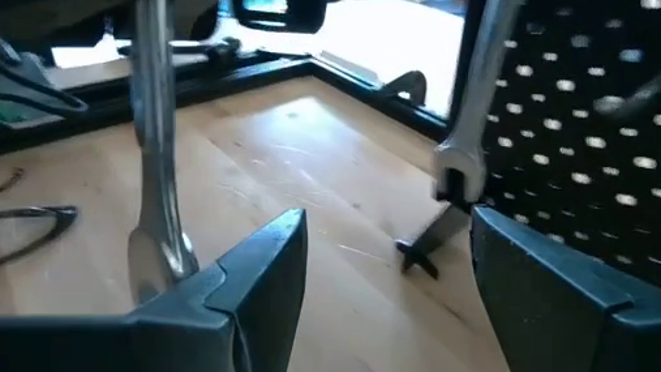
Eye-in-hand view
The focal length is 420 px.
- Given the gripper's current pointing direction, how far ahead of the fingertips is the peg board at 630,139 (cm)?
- 11.5 cm
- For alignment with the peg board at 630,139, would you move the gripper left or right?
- right
